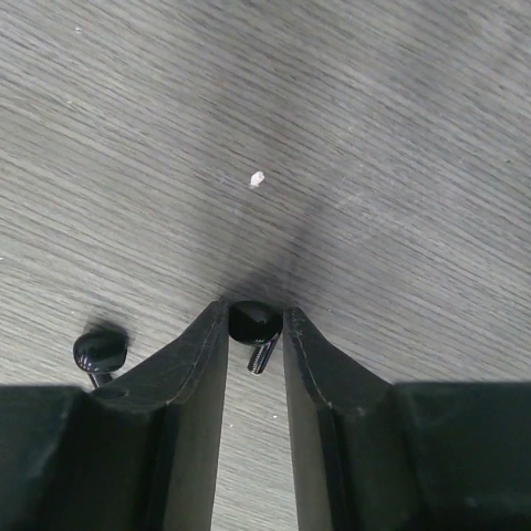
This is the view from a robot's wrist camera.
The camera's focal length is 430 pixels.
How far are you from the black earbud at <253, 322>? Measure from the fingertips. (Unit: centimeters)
It measures 0.5 centimeters.
